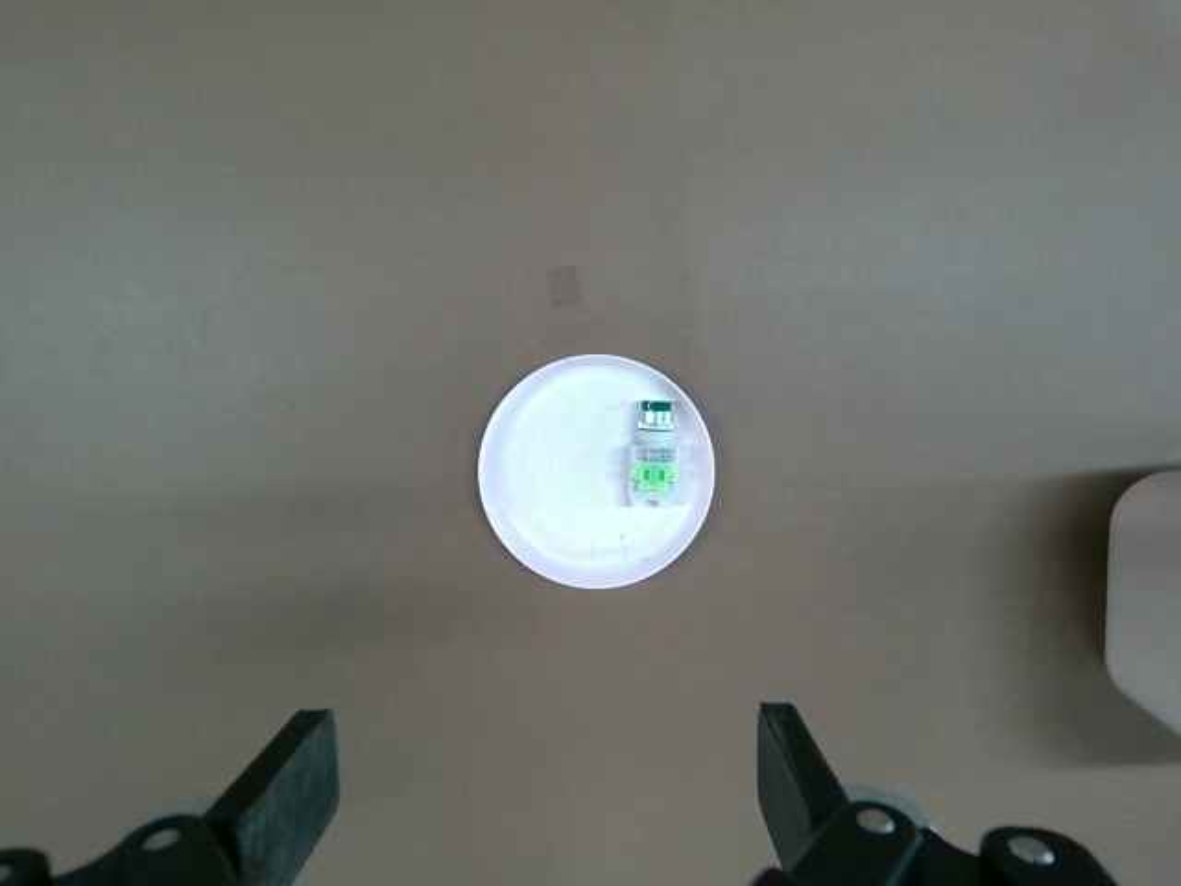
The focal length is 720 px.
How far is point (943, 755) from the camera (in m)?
0.607
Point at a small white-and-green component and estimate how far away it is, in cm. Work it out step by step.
Position in the image: (654, 453)
Edges: (653, 401), (653, 504)
Apparent span = 504 − 401 = 103 px
Physical span ≈ 8.2 cm
Distance = focal length × physical span ÷ apparent span = 720 × 8.2 ÷ 103 = 57.3 cm
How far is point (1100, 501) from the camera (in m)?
0.583
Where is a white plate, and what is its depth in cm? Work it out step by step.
Position in the image: (556, 451)
Edges: (478, 471), (713, 471)
Apparent span = 713 − 478 = 235 px
Physical span ≈ 18.5 cm
Distance = focal length × physical span ÷ apparent span = 720 × 18.5 ÷ 235 = 56.7 cm
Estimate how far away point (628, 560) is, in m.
0.581
